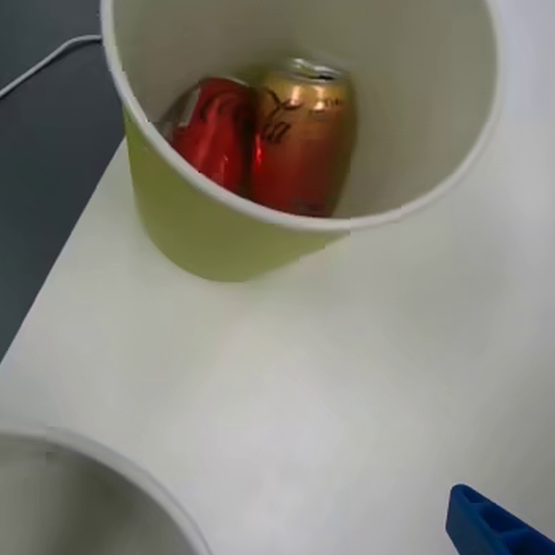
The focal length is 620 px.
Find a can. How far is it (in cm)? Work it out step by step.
Location: (303, 126)
Endpoints: (255, 132), (353, 141)
Apparent size = √((353 − 255)² + (141 − 132)²) = 98 px
Real size ≈ 7.1 cm
Distance = focal length × real size / apparent size = 620 × 7.1 / 98 = 44.9 cm
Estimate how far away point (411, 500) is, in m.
0.521
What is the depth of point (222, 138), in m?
0.458
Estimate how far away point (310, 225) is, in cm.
28.4
